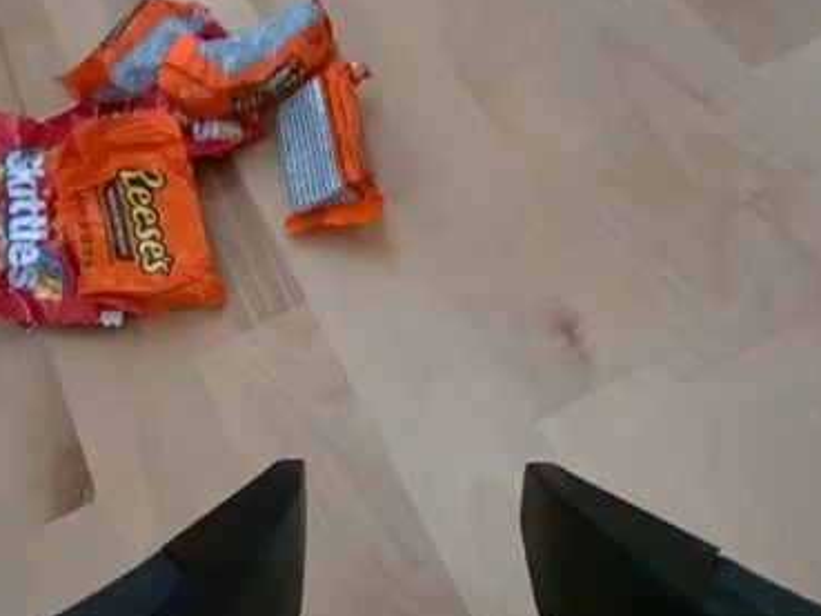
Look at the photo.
[request] Suppose the orange pack at 127,192 was accidentally set down in the orange packet at 334,192's spot. To return it, should it go left or right in this view?
[reply] left
[request] After rotating the frame by 180°, which direction from the orange pack at 127,192, right or left, would you look to find the orange packet at 334,192?
[reply] left
